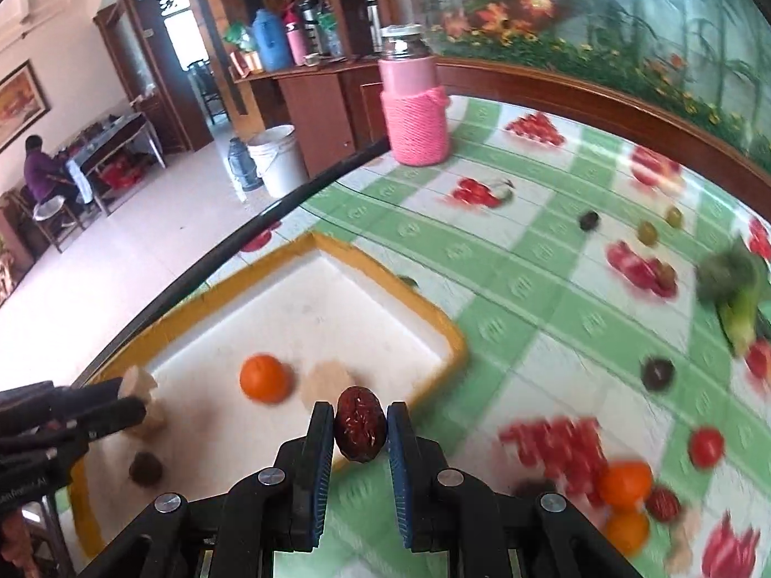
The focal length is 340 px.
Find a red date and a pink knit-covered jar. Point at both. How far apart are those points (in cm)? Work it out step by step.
Red date: pixel (359, 431), depth ~ 11.7 cm
Pink knit-covered jar: pixel (414, 114), depth ~ 34.0 cm
Offset in the image plane ~ 29.0 cm
Depth offset = 34.0 - 11.7 = 22.3 cm
Distance = sqrt(offset in the image plane**2 + depth offset**2) = sqrt(29.0**2 + 22.3**2) = 36.6 cm
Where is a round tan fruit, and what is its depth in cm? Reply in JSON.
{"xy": [140, 384], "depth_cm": 18.8}
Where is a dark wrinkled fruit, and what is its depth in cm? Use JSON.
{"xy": [146, 467], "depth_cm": 20.0}
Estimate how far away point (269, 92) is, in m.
1.652
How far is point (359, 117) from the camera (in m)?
1.270
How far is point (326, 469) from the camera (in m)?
0.093
